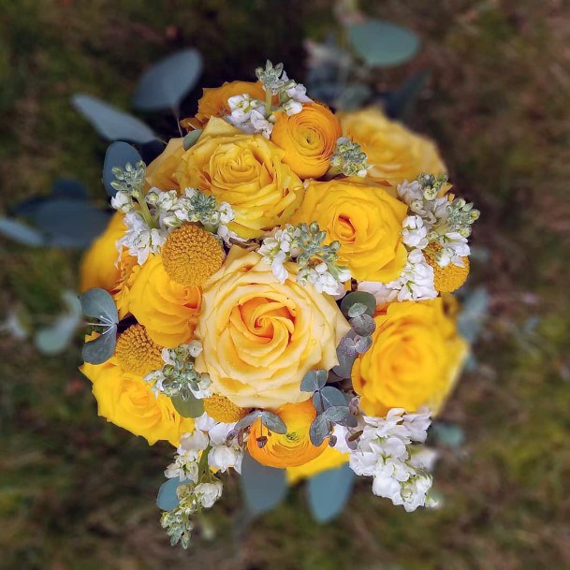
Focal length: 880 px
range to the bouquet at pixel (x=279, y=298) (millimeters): 443
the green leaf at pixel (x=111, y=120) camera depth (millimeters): 601
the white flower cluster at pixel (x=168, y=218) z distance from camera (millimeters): 442
